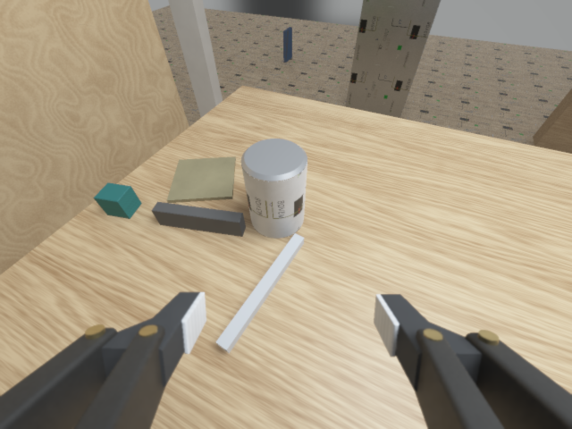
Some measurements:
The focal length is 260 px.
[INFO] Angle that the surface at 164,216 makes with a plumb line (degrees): 1
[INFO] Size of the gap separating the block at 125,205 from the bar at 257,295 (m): 0.219
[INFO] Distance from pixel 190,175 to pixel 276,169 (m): 0.211
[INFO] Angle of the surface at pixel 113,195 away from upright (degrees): 89
